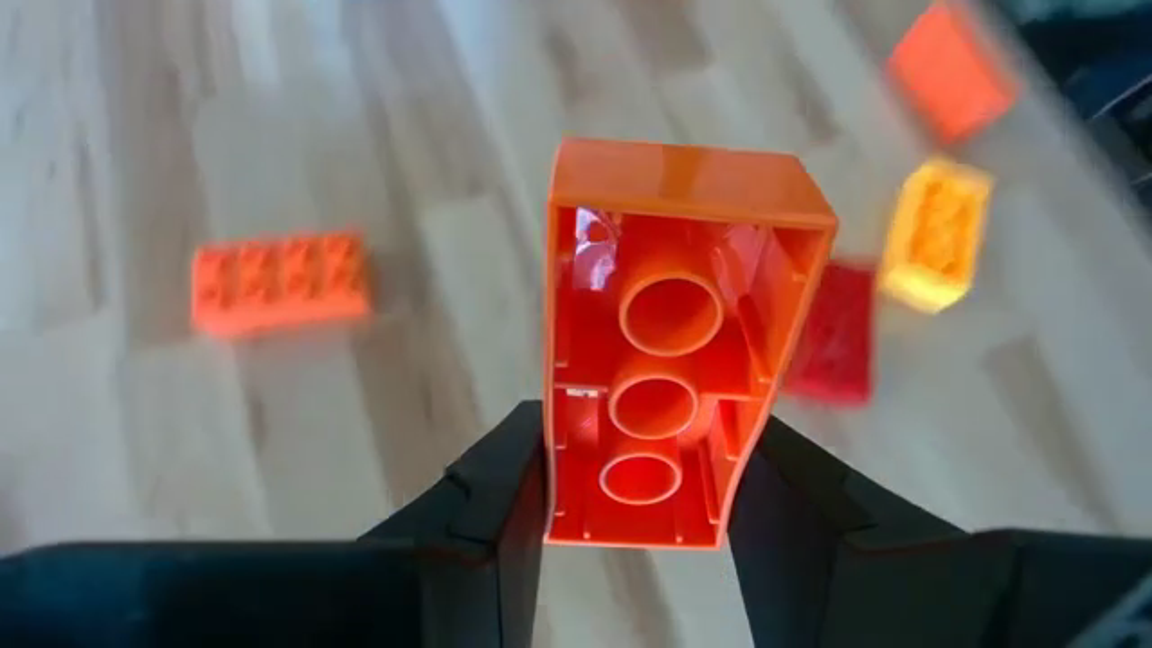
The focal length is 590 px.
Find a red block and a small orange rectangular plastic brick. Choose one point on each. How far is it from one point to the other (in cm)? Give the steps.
Red block: pixel (830, 375), depth ~ 24.2 cm
Small orange rectangular plastic brick: pixel (285, 281), depth ~ 22.7 cm
Offset across the image ~ 22.3 cm
Depth offset = 24.2 - 22.7 = 1.5 cm
Straight-line distance = sqrt(offset across the image**2 + depth offset**2) = sqrt(22.3**2 + 1.5**2) = 22.4 cm
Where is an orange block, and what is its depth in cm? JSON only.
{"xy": [670, 312], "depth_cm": 7.9}
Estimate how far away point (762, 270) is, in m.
0.08
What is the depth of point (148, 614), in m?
0.04
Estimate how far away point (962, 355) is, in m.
0.27
